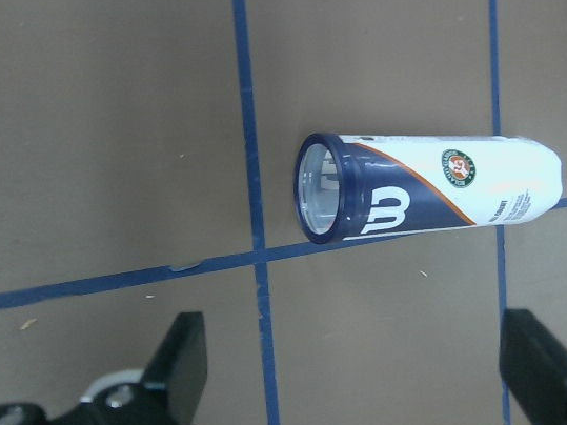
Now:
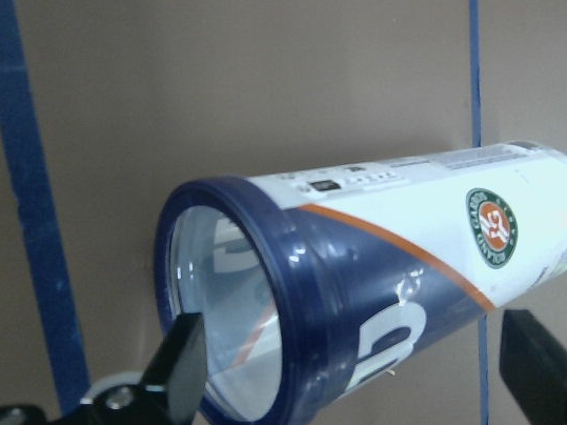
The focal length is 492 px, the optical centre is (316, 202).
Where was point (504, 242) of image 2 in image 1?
[464, 176]
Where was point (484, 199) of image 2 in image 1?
[455, 154]
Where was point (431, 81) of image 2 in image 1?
[459, 101]
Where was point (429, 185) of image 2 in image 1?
[423, 144]
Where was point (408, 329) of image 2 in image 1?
[399, 201]
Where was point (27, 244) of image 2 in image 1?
[247, 160]
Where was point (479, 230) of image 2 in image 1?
[447, 167]
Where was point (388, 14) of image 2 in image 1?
[428, 63]
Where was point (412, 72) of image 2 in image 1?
[444, 95]
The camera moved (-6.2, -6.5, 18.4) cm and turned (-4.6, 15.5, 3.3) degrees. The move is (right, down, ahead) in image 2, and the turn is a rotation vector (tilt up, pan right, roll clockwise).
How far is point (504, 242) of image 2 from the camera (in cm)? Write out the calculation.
In image 1: (464, 176)
Lens distortion: small
Without the rotation = (464, 176) rotated by (4.6, -15.5, -3.3) degrees = (324, 133)
Parallax in x = 324 - 504 = -180 px
Pixels from centre = 324 - 316 = 8 px
Depth = (focal length * move right - pixels from centre * move ahead) / parallax = (492 * (-6.2) - 8 * 18.4) / (-180) = (-3050.4 - 147.2) / (-180) = -3197.6 / (-180) = 17.8 cm
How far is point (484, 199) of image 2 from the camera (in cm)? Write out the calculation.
In image 1: (455, 154)
Lens distortion: small
Without the rotation = (455, 154) rotated by (4.6, -15.5, -3.3) degrees = (315, 112)
Parallax in x = 315 - 484 = -169 px
Pixels from centre = 315 - 316 = -1 px
Depth = (focal length * move right - pixels from centre * move ahead) / parallax = (492 * (-6.2) - (-1) * 18.4) / (-169) = (-3050.4 - (-18.4)) / (-169) = -3032 / (-169) = 17.9 cm
